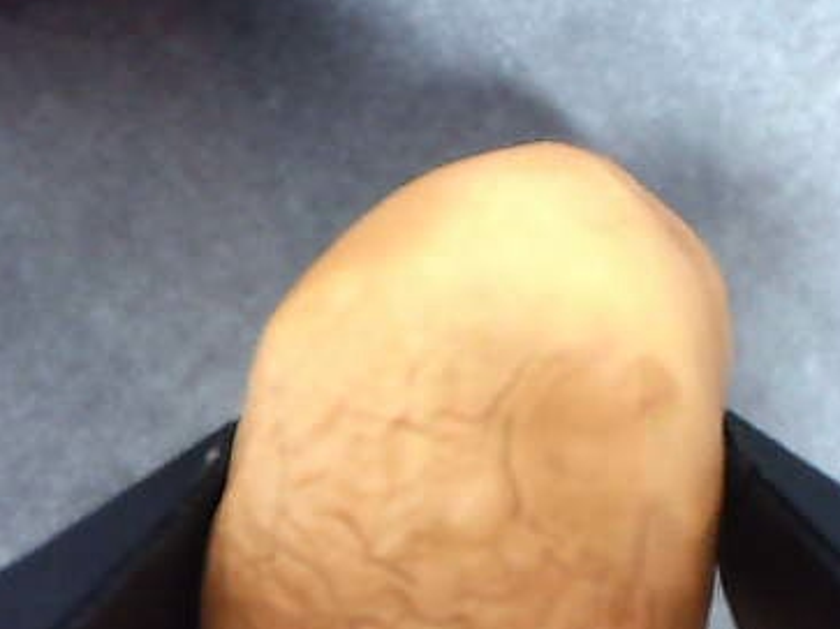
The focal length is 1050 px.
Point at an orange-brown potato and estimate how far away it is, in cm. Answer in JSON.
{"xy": [463, 539], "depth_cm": 8.9}
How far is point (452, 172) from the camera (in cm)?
11.2
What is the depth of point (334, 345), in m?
0.10
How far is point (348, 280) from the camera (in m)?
0.10
